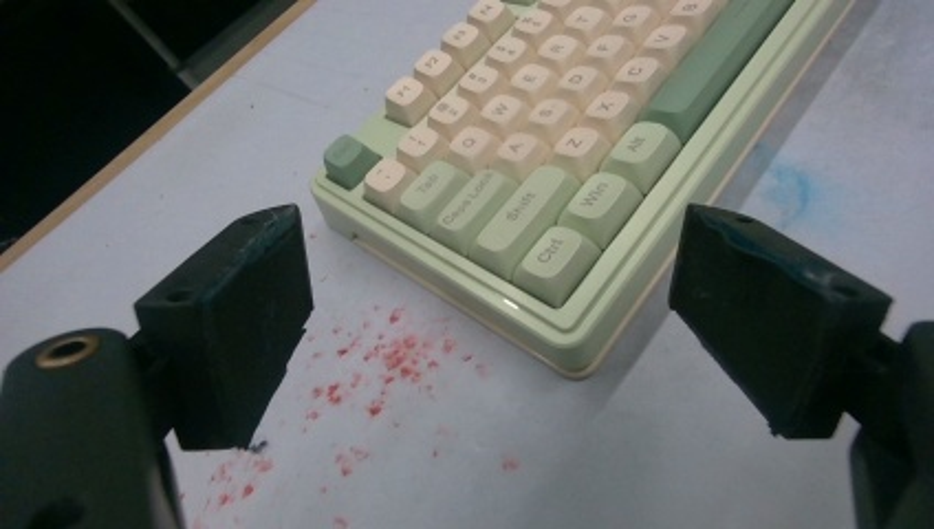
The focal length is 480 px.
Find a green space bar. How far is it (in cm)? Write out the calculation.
Location: (701, 78)
Edges: (696, 44), (736, 74)
Size in pixels = sqrt((736 - 696)**2 + (74 - 44)**2) = 50 px
Actual size ~ 1.8 cm
Depth = focal length * actual size / size in pixels = 480 * 1.8 / 50 = 17.3 cm
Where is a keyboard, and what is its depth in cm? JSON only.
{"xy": [571, 122], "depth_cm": 17.2}
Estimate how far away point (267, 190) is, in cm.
27.3
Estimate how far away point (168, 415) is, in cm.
7.0
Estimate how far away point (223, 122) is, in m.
0.348
